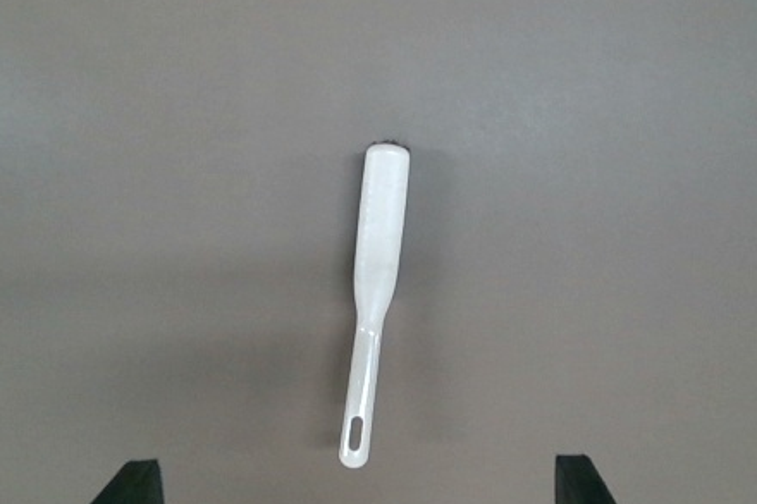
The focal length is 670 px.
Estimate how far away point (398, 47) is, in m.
0.60
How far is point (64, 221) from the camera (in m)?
0.62
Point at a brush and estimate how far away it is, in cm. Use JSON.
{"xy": [374, 269], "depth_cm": 57.8}
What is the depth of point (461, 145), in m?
0.61
